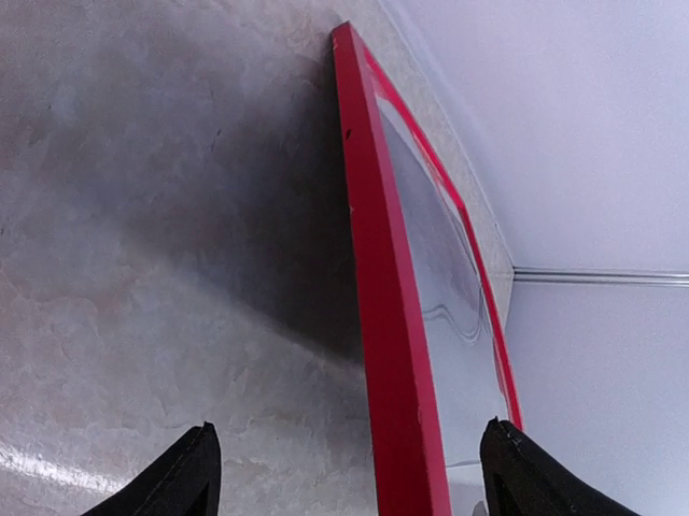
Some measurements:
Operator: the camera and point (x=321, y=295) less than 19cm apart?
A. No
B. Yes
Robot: A. No
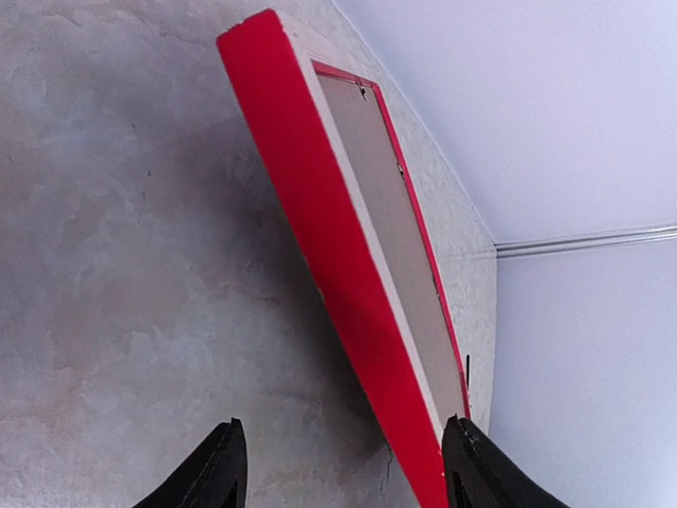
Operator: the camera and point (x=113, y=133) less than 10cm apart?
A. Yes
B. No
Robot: B. No
